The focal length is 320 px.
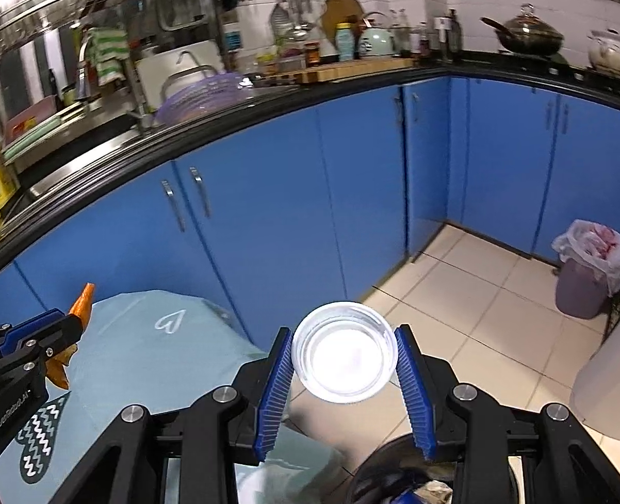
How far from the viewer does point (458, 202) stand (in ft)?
4.353

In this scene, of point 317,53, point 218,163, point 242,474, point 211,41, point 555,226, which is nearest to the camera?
point 242,474

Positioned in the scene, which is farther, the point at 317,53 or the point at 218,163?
the point at 317,53

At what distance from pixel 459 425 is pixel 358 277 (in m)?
1.048

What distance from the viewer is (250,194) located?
0.690 meters

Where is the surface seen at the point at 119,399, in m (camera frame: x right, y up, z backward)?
(-0.240, -0.178, -0.310)

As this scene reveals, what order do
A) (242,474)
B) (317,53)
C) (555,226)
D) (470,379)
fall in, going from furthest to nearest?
(317,53), (555,226), (470,379), (242,474)

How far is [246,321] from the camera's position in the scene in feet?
2.676

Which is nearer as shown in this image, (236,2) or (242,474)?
(242,474)

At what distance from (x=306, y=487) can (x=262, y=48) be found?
4.323 ft

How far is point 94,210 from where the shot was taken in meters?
0.470

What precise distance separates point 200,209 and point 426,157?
33.84 inches

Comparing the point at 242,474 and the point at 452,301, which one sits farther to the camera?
the point at 452,301

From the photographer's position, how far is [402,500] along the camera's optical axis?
395 mm

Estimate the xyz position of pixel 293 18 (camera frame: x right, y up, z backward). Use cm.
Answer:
(-9.4, 95.1, -104.3)

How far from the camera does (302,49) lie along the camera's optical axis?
3.596ft

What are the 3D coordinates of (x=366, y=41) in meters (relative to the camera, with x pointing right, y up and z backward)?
(0.223, 0.918, -1.144)

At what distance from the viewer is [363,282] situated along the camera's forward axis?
1128 mm

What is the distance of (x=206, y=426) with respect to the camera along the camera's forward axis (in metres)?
0.063

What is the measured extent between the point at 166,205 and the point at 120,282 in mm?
180

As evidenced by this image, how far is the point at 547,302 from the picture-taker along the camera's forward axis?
95.5 centimetres

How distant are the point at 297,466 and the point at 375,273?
2.958ft

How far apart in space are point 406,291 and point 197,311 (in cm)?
91.8
